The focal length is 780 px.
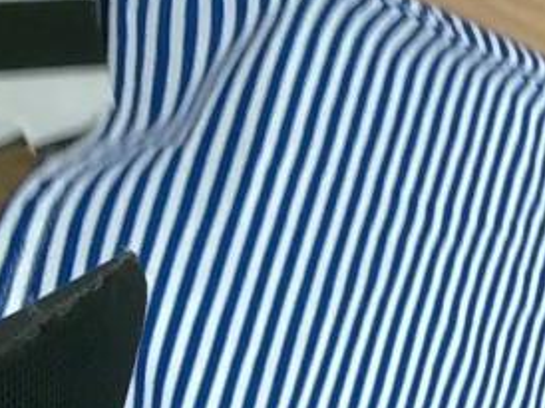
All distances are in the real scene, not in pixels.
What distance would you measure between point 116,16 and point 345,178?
0.354 feet

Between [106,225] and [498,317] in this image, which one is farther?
[498,317]

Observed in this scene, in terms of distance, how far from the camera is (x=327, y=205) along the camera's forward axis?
0.316m

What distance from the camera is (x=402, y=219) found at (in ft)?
1.087

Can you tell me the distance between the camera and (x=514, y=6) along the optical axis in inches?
13.62

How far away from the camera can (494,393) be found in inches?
14.19

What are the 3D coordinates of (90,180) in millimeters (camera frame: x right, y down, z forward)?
(-60, -8, 275)

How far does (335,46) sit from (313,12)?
0.016 metres

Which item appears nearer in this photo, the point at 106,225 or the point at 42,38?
the point at 42,38

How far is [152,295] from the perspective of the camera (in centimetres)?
29.2

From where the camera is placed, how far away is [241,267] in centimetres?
30.7

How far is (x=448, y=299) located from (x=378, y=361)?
0.043 metres

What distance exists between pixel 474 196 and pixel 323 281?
0.270 ft

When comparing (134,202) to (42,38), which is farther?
(134,202)

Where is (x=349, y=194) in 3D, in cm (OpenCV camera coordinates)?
(3.2, -0.4, 31.9)

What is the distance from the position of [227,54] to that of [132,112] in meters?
0.042

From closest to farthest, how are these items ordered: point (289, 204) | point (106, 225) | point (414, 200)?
1. point (106, 225)
2. point (289, 204)
3. point (414, 200)

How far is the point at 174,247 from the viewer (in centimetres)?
29.4

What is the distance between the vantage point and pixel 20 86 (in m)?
0.216

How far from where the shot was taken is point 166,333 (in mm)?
298

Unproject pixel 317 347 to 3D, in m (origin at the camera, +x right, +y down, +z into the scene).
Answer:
(0.019, 0.058, 0.323)

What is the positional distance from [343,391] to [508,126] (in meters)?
0.140

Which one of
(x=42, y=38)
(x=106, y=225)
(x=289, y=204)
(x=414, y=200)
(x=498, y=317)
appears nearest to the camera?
(x=42, y=38)
